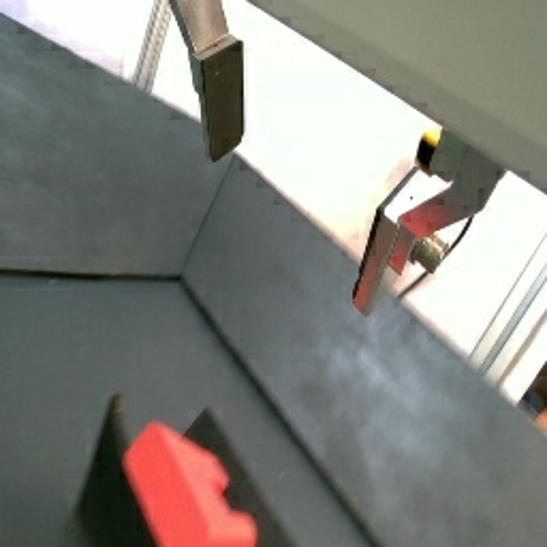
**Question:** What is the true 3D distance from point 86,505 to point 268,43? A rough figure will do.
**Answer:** 0.69 metres

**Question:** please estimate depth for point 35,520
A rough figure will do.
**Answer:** 0.21 metres

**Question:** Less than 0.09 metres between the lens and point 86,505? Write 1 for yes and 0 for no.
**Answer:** 0

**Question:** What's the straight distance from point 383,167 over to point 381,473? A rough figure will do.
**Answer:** 0.36 metres

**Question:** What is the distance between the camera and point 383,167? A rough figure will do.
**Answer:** 0.56 metres

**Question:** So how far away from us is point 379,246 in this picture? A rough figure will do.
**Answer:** 0.11 metres

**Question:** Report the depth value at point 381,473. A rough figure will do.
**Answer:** 0.36 metres

